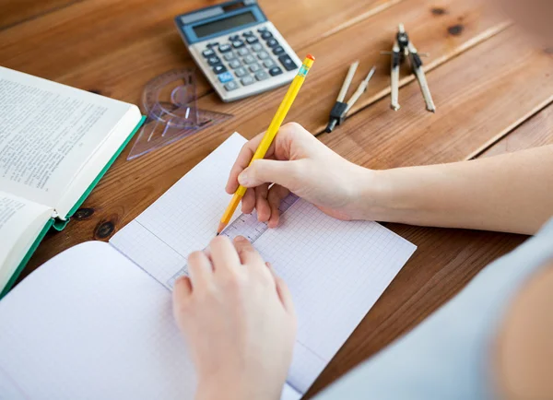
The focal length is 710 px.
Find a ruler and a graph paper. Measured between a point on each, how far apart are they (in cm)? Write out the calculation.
Ruler: pixel (242, 229), depth: about 58.3 cm
Graph paper: pixel (293, 252), depth: about 56.4 cm
Gap in the image plane: about 4.5 cm
Depth gap = 58.3 - 56.4 = 1.9 cm
Straight-line distance = sqrt(gap in the image plane^2 + depth gap^2) = sqrt(4.5^2 + 1.9^2) = 4.9 cm
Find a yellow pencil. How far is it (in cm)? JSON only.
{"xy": [270, 135], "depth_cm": 58.4}
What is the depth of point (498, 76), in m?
0.693
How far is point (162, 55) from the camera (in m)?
0.716
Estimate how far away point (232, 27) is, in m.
0.727
